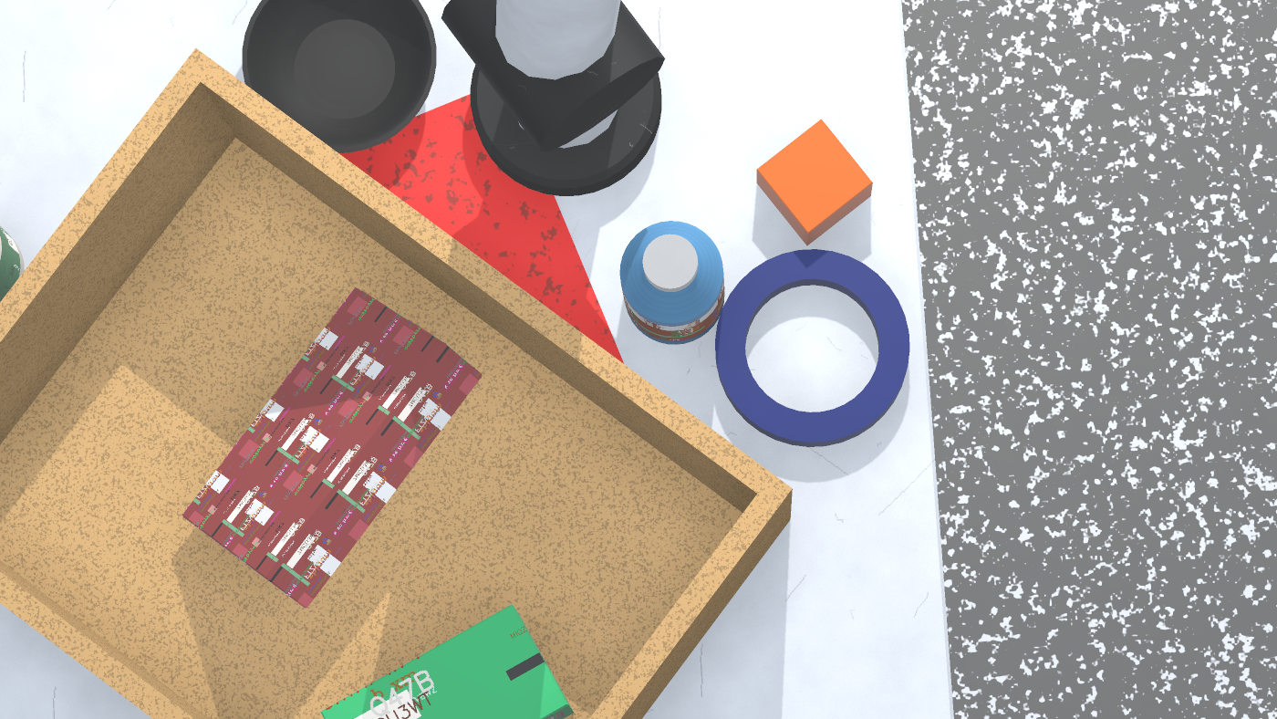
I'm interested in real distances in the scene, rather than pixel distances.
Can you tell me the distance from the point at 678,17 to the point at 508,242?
0.534 feet

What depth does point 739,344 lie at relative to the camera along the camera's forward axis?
2587 millimetres

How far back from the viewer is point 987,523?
3.224 metres

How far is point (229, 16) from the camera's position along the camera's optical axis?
2.644m

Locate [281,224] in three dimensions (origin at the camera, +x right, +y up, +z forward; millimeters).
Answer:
(-205, 78, 2625)

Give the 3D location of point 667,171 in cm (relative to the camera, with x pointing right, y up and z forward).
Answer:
(1.6, 10.8, 262.6)

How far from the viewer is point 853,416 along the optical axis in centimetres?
258.0

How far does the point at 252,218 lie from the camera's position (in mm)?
2625

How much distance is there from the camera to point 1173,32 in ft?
10.718

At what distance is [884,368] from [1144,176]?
0.719 meters

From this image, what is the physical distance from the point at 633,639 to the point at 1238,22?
35.31 inches

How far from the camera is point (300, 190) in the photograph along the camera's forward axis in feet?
8.618

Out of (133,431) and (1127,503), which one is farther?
(1127,503)

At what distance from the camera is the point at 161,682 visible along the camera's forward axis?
8.488 feet

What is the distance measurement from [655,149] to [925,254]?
65.4 cm

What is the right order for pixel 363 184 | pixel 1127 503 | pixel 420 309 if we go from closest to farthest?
pixel 363 184, pixel 420 309, pixel 1127 503

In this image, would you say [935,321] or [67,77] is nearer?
[67,77]
